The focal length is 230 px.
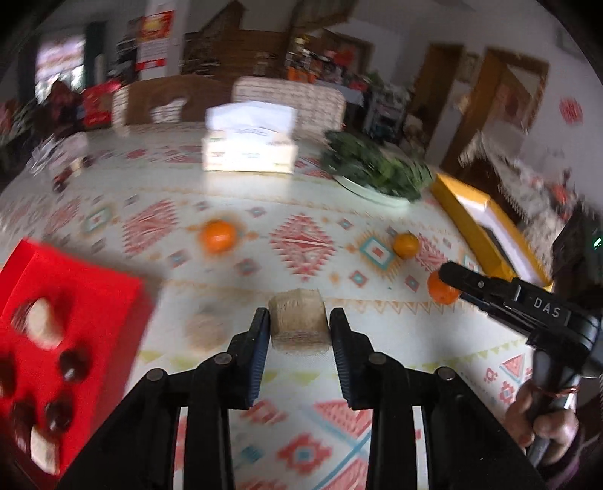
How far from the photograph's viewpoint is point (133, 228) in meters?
0.215

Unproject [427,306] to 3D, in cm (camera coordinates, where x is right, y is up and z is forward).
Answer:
(13.8, -5.7, 22.1)

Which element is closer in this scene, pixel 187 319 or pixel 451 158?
pixel 187 319

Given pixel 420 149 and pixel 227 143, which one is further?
pixel 420 149

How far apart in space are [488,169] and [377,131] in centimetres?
251.6

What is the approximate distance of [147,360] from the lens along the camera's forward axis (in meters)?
0.132

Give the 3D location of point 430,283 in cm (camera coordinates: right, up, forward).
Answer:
(11.2, -2.5, 17.6)

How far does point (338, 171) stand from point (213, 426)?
35.0cm

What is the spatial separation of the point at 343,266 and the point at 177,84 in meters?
0.815

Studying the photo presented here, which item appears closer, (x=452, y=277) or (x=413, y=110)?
(x=452, y=277)

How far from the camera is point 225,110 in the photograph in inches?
11.28

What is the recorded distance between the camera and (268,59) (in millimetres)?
2466

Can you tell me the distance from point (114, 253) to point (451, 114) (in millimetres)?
3162

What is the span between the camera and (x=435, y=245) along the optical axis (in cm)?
30.4

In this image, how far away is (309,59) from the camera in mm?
1985

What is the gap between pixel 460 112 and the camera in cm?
179.7

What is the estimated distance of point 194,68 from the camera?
2189 millimetres
